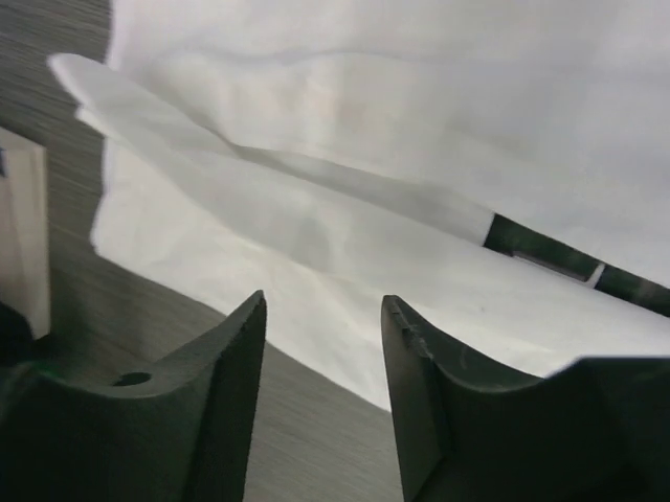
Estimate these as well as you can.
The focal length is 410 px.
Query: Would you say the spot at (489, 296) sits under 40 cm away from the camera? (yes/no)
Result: yes
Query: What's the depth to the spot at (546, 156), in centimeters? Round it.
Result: It's 16 cm away.
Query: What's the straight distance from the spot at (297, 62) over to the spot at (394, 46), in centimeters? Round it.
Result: Estimated: 4 cm.
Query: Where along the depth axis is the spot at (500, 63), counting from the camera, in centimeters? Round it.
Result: That's 15 cm.
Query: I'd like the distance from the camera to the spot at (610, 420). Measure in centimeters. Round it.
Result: It's 4 cm away.
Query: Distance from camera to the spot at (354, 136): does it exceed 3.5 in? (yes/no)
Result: yes
